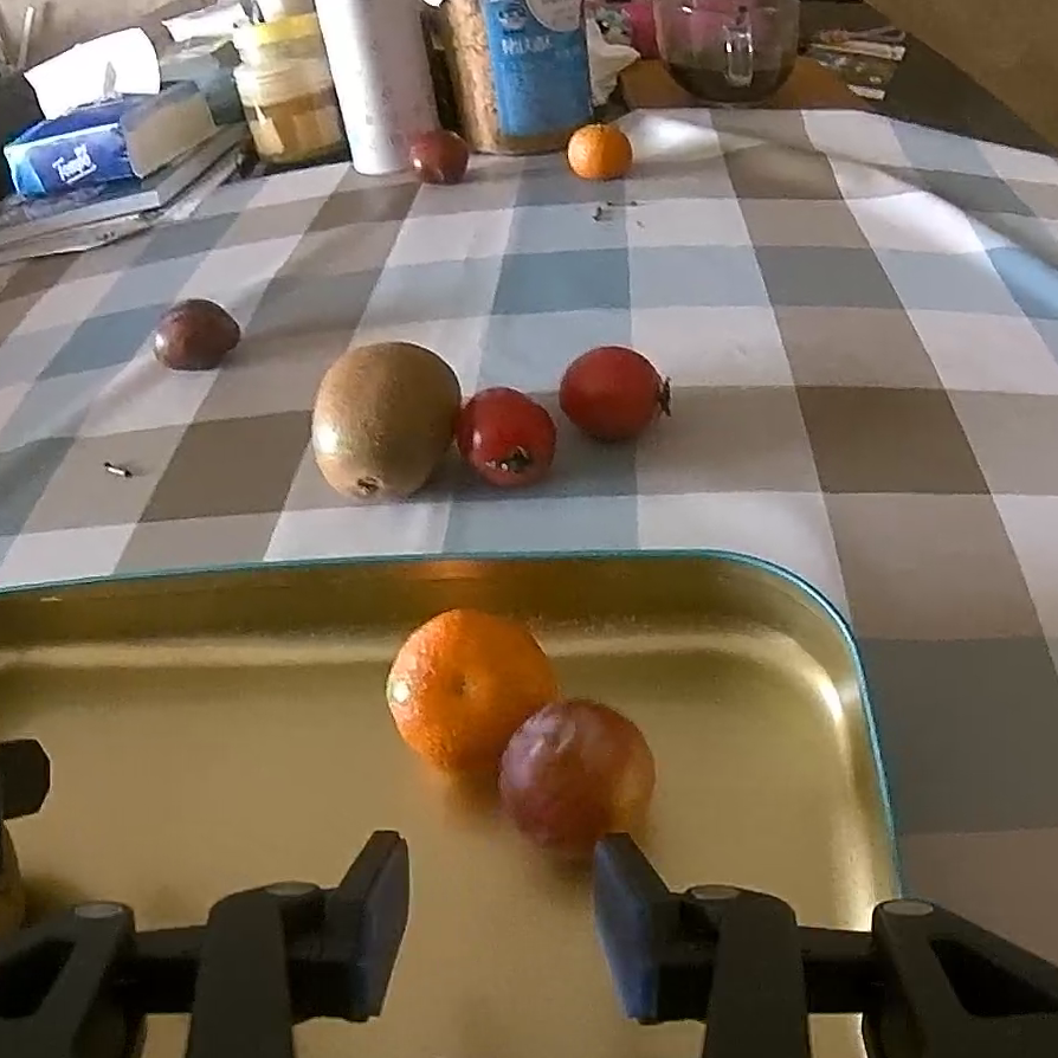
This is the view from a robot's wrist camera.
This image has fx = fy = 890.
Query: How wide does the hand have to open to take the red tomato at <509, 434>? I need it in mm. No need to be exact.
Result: approximately 33 millimeters
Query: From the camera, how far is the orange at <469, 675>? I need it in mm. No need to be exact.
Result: approximately 213 millimeters
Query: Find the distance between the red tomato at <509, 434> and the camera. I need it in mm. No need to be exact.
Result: approximately 284 millimeters
